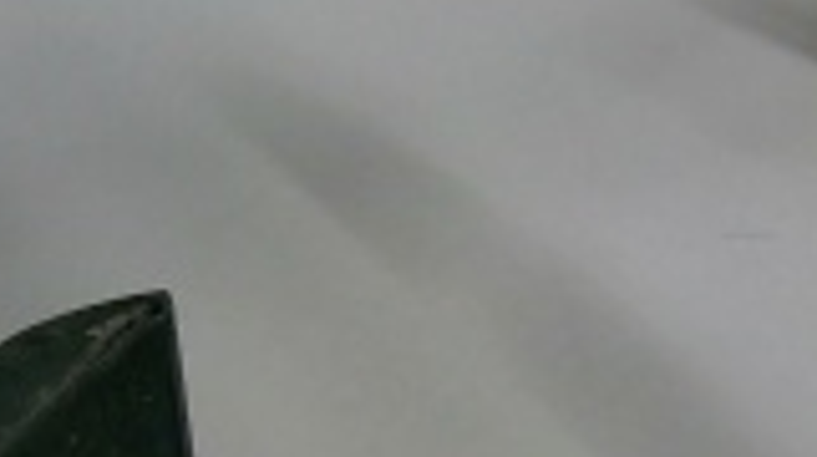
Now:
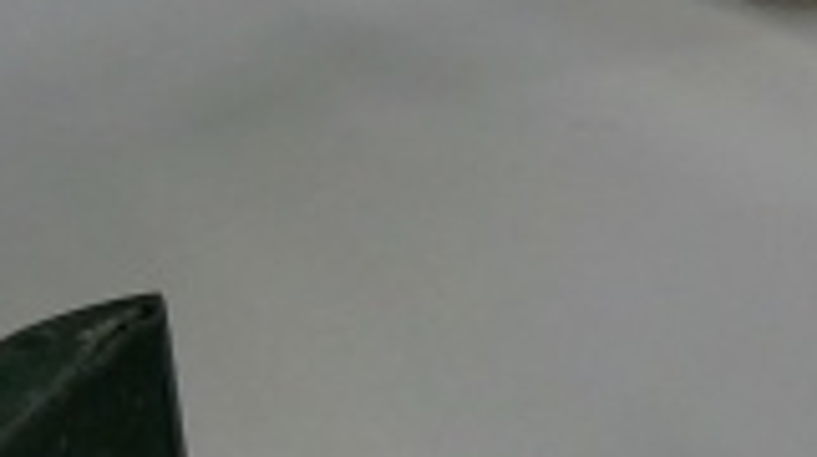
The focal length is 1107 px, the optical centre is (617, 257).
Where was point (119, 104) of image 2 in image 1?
[219, 170]
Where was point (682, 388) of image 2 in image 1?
out of view
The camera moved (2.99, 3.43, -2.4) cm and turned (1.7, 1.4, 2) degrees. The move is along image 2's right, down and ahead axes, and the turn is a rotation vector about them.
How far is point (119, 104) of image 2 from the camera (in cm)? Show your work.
In image 1: (219, 170)
Lens distortion: small
Corrected for the turn = (219, 170) rotated by (-1.7, -1.4, -2) degrees = (187, 217)
Shift in y = 217 − 104 = 113 px
Pixels from centre = 217 − 257 = -40 px
Depth = (focal length × move down − pixels from centre × move ahead) ÷ shift = (1107 × 3.43 − (-40) × (-2.4)) ÷ 113 = (3797.01 − 96) ÷ 113 = 3701.01 ÷ 113 = 32.8 cm
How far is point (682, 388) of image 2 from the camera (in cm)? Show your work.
In image 1: out of view, so can't triangulate
Depth ≈ 21.1 cm
